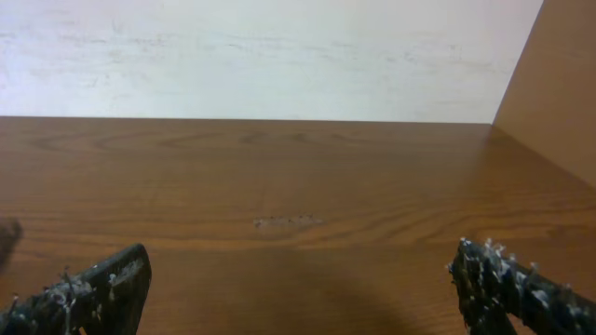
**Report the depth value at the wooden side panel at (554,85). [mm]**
~546 mm

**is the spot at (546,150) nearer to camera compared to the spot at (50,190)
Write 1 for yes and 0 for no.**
0

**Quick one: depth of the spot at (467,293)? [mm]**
~88 mm

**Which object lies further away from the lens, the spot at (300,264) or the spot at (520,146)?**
the spot at (520,146)

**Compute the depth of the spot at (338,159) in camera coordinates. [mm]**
~496 mm

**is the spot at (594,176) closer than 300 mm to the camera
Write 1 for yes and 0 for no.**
0

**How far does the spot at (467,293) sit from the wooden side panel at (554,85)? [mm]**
~650 mm

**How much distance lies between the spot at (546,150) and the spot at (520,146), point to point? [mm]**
~41 mm

